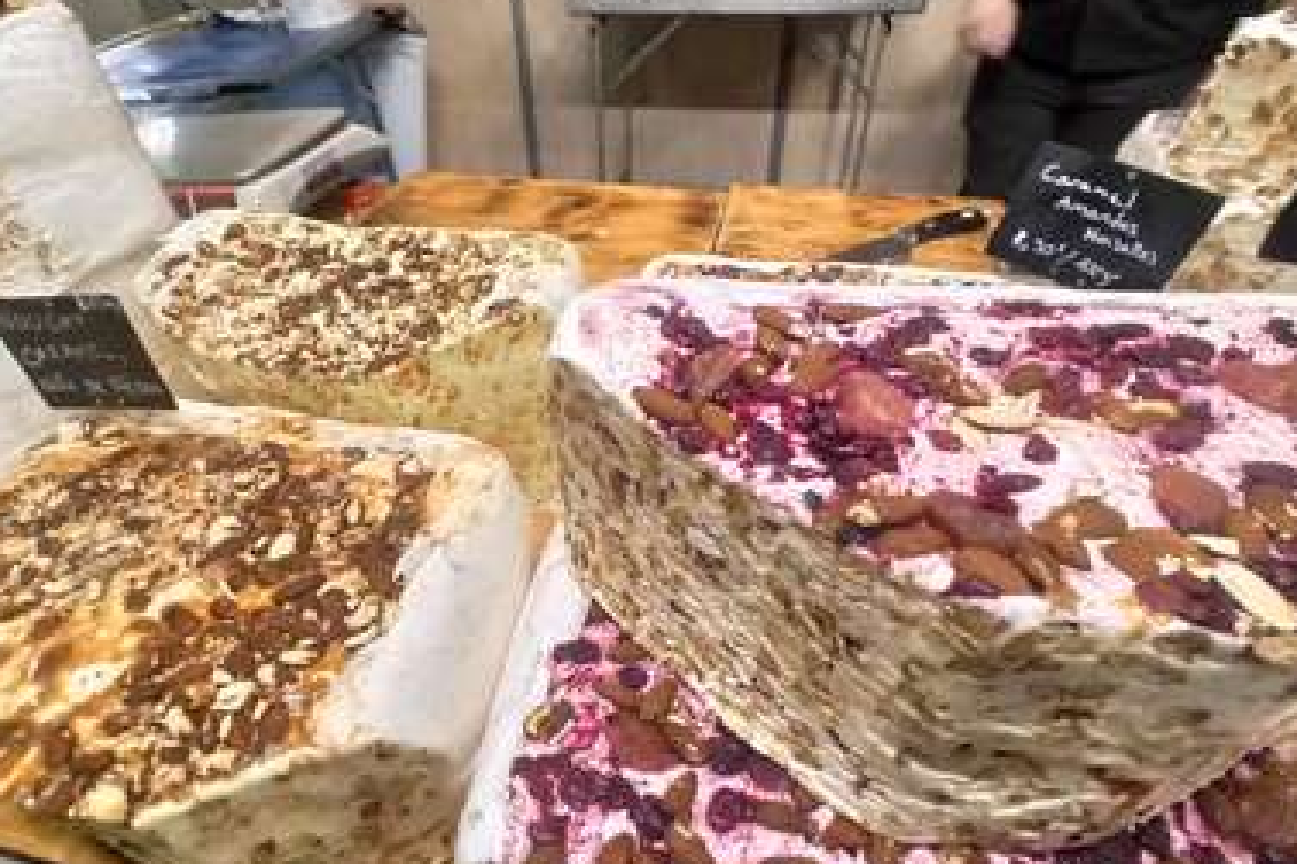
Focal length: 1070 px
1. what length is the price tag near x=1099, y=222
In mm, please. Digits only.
95
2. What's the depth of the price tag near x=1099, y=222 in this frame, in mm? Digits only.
499
